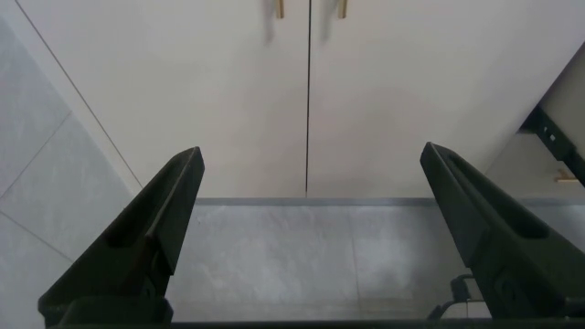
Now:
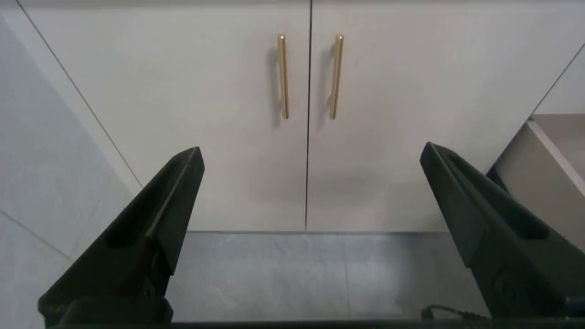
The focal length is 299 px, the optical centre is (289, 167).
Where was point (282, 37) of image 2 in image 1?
out of view
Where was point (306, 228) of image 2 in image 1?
[307, 195]
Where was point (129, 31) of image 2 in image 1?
out of view
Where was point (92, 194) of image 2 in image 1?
[37, 133]
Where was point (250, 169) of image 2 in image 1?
[238, 107]
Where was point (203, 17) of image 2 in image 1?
out of view
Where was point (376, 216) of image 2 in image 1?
[389, 176]
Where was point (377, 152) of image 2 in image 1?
[396, 80]
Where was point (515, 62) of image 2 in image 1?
out of view
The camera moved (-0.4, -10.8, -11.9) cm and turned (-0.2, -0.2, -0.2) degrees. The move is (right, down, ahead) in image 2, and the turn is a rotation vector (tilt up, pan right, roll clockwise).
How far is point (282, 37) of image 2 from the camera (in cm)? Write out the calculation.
Match in image 1: out of view, so can't triangulate
Depth ≈ 38.6 cm
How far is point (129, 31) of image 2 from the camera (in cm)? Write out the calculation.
Match in image 1: out of view, so can't triangulate
Depth ≈ 39.6 cm
